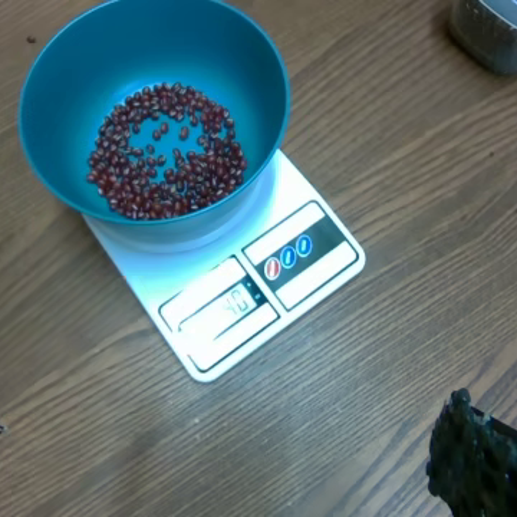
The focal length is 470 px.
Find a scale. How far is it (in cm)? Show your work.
Position in the image: (226, 282)
Edges: (142, 303), (313, 189)
Apparent size = √((313 − 142)² + (303 − 189)²) = 206 px
Actual size ≈ 15.1 cm
Depth = focal length × actual size / apparent size = 470 × 15.1 / 206 = 34.5 cm
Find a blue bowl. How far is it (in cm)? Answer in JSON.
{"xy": [140, 43], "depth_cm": 33.7}
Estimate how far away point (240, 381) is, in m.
0.33
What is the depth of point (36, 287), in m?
0.36
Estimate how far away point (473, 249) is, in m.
0.35
